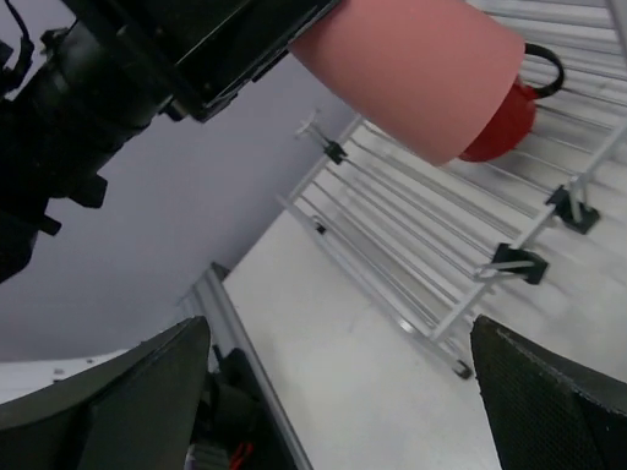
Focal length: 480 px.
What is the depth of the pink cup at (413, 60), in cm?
23.4
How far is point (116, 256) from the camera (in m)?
0.681
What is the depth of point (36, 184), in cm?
26.7
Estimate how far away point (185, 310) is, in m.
0.748
